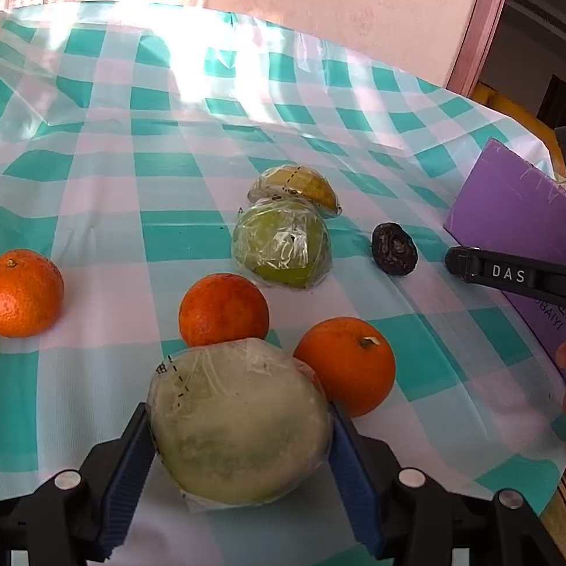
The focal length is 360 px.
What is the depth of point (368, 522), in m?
0.072
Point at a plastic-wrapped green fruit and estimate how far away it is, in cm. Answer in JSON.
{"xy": [279, 238], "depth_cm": 19.1}
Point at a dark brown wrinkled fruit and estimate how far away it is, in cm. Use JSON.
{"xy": [395, 256], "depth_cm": 22.7}
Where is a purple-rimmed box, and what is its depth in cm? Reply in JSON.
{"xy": [508, 207], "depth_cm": 25.3}
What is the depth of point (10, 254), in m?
0.132
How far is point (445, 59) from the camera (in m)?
0.614
